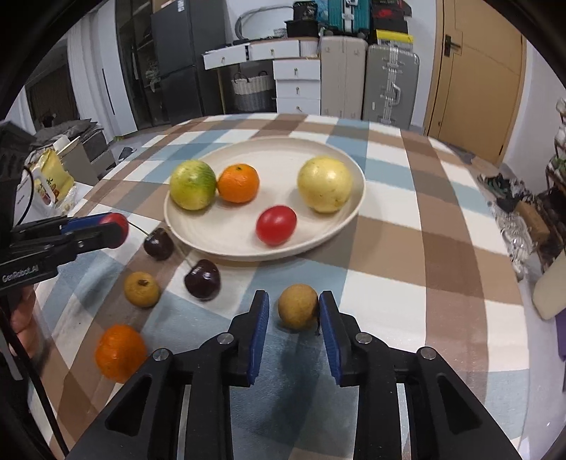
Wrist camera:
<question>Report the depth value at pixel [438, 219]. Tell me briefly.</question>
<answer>About 0.21 meters from the camera.</answer>
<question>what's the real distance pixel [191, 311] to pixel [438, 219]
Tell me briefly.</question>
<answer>Approximately 0.26 meters.</answer>
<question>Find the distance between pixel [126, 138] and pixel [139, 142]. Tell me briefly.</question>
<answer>About 0.86 meters apart.</answer>
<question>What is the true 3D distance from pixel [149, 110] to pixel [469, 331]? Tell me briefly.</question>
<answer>I get 3.54 meters.</answer>
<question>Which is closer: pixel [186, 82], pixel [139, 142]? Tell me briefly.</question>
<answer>It looks like pixel [186, 82] is nearer.</answer>
